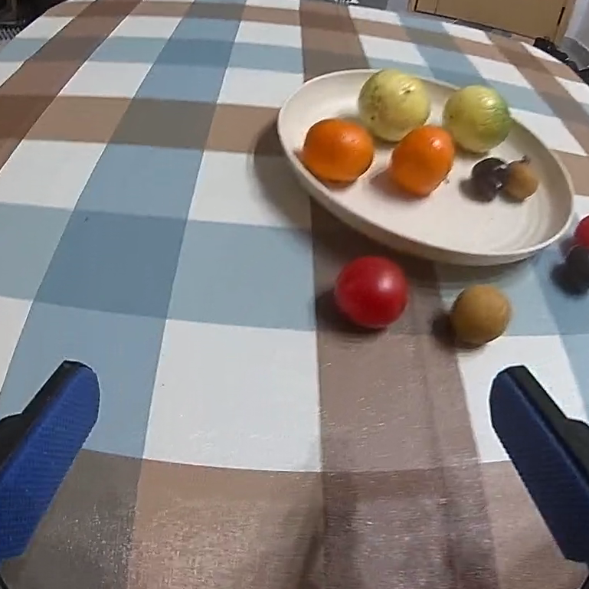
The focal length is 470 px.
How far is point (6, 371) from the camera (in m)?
0.167
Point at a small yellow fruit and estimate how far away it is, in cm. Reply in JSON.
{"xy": [479, 311], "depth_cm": 19.6}
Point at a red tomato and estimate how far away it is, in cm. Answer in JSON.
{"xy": [373, 290], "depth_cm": 19.5}
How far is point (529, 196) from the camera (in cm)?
28.8
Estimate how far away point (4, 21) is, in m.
1.577
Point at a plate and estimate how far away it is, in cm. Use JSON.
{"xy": [453, 228], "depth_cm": 26.4}
